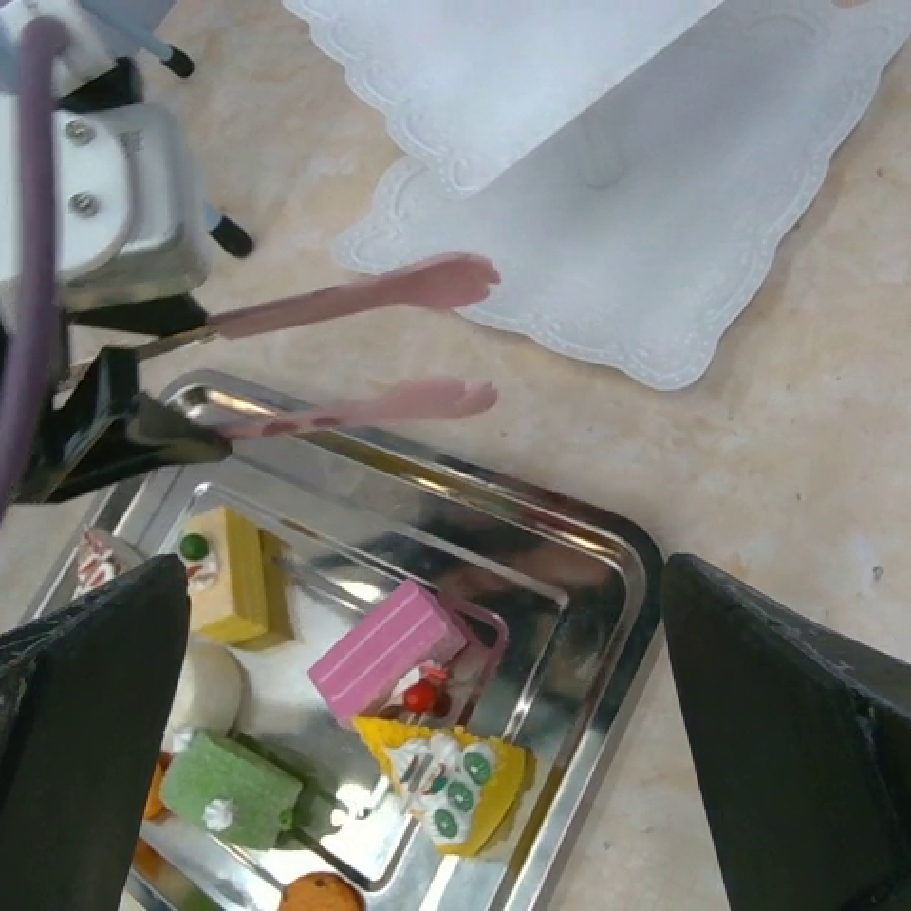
If the robot pushed the pink pastry at column 409, row 634 sideways toward the white round pastry at column 207, row 697, would it push to the left or right, as seen by the camera?

left

If the camera were centred on the white round pastry at column 207, row 697 and should pan to centre the pink pastry at column 409, row 634, which pan direction would be an error, left or right?

left

